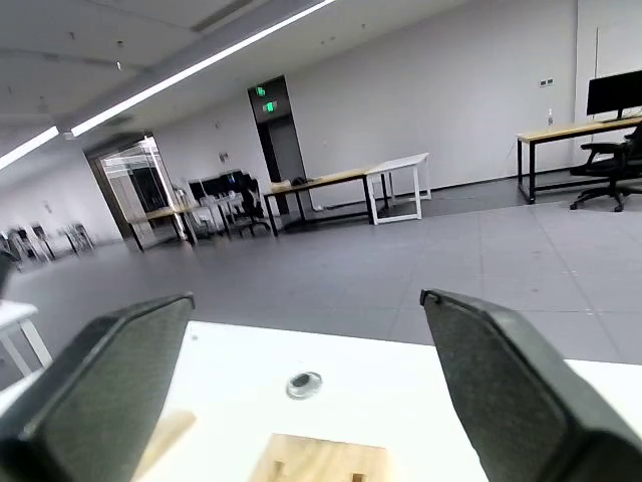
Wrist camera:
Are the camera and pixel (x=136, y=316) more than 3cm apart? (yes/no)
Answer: yes
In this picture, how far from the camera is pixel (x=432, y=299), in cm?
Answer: 9.4cm
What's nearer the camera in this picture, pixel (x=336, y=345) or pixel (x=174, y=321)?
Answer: pixel (x=174, y=321)
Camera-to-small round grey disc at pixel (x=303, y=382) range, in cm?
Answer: 40.3cm
